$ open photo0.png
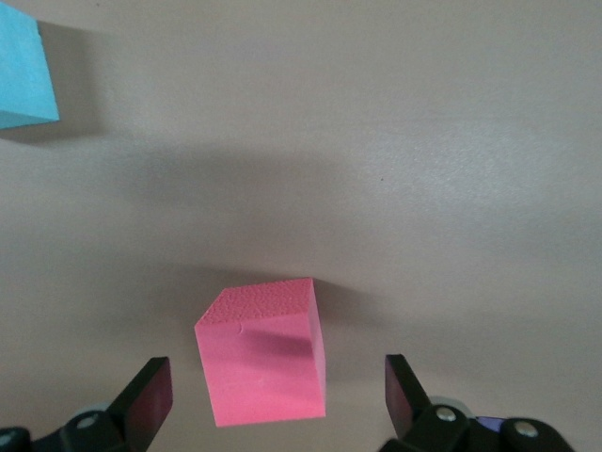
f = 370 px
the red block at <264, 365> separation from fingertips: 2.0 centimetres
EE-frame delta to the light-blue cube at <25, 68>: 14.9 centimetres left, 14.5 centimetres up and 6.4 centimetres forward
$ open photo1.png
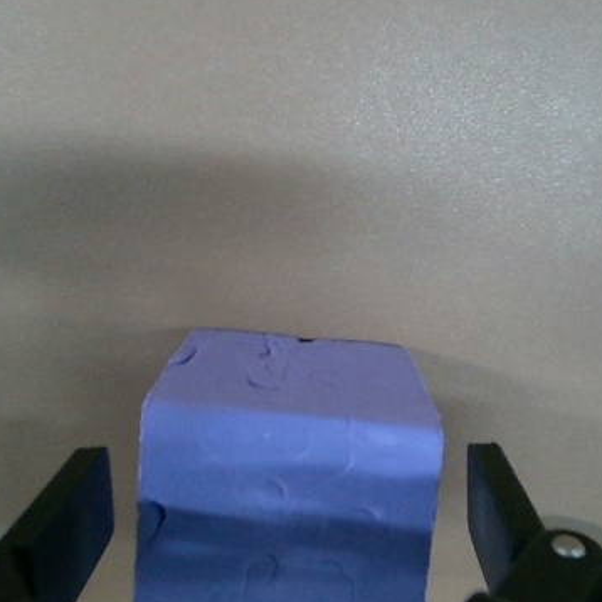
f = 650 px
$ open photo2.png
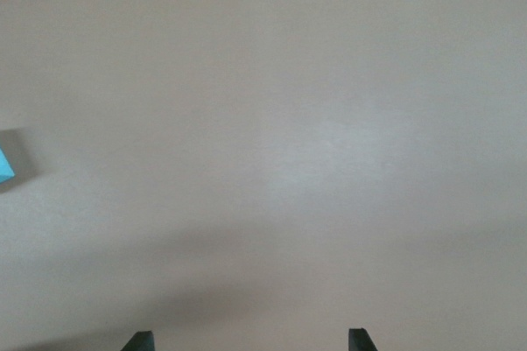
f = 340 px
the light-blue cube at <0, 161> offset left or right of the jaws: 31.7 centimetres left
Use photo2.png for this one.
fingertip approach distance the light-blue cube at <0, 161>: 25.4 centimetres
